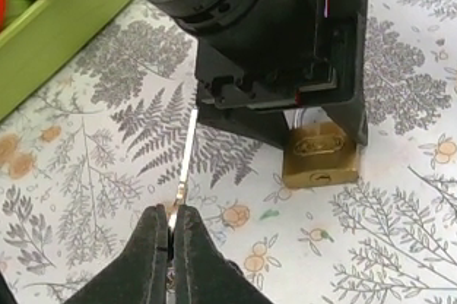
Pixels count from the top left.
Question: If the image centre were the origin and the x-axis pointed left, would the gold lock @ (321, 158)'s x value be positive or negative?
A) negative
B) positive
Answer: A) negative

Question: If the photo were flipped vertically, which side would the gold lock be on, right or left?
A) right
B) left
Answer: A) right

